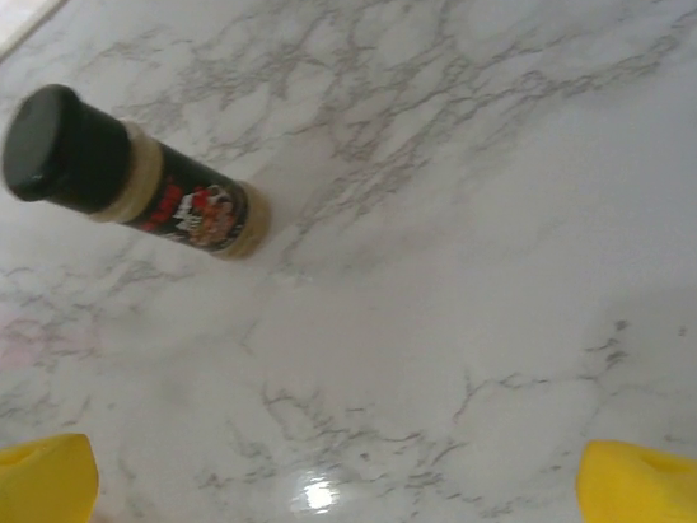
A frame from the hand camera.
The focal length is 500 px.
Question: how far away is the spot at pixel (78, 446) from the camera in this shot
(A) 4.6 cm (B) 8.7 cm
Answer: (B)

Question: How far off is the spot at pixel (602, 172) from whoever took this picture?
(A) 9.7 cm (B) 17.6 cm
Answer: (B)

Question: If you stretched a string from the spot at pixel (602, 172) straight to the small spice bottle at pixel (131, 183), how long would it be?
(A) 33.0 cm (B) 8.4 cm (C) 16.6 cm
Answer: (C)

Question: What's farther from the viewpoint: the spot at pixel (15, 229) or the small spice bottle at pixel (131, 183)?
(A) the small spice bottle at pixel (131, 183) (B) the spot at pixel (15, 229)
Answer: (B)

Question: camera distance: the spot at pixel (140, 443) less than the spot at pixel (475, 241)?
(A) No (B) Yes
Answer: (A)

Question: At what distance from the camera does the spot at pixel (93, 269) appear?
(A) 8.3 cm (B) 15.8 cm (C) 30.2 cm (D) 4.3 cm
Answer: (C)

Question: What's the camera depth reading for the spot at pixel (593, 407)?
(A) 9.3 cm (B) 16.3 cm
Answer: (B)

